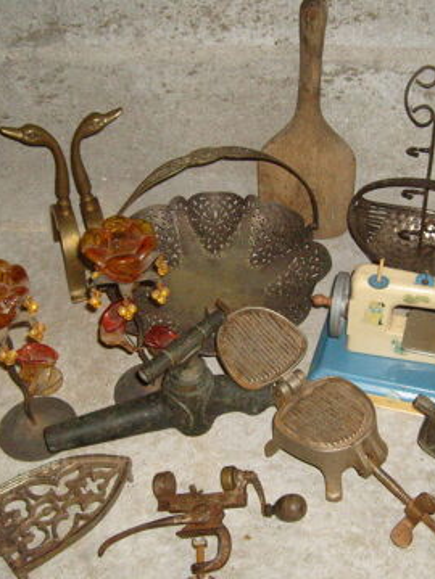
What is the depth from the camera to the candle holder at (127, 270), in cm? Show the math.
Edge pixels: (117, 214), (144, 394)
True size across the view ≈ 20.6 cm
Apparent size = √((144 − 117)² + (394 − 214)²) = 182 px
Focal length ≈ 780 px
Depth = focal length × true size / apparent size = 780 × 20.6 / 182 = 88.3 cm
